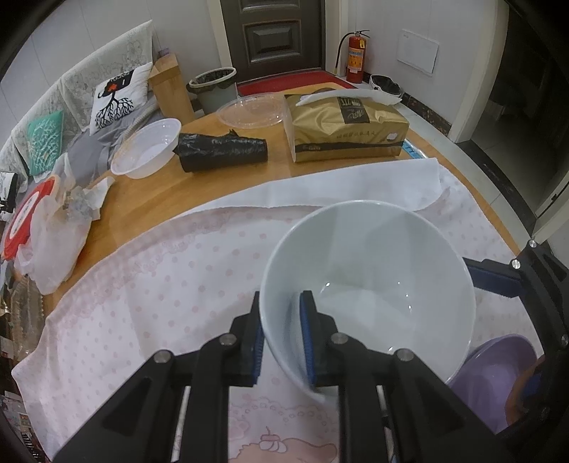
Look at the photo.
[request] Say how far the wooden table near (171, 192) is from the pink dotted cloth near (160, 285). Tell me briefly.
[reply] Just about 13.4 cm.
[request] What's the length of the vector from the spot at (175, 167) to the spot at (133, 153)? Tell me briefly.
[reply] About 12.3 cm, straight-line.
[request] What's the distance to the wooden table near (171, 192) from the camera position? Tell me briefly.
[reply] Close to 27.0 cm.
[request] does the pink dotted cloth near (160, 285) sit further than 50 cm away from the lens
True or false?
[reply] False
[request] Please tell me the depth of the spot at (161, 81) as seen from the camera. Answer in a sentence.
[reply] The spot at (161, 81) sits about 52.8 cm away.
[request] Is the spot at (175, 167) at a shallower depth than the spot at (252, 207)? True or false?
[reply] False
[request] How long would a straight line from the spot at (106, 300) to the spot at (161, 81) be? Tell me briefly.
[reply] 75.5 cm or so.
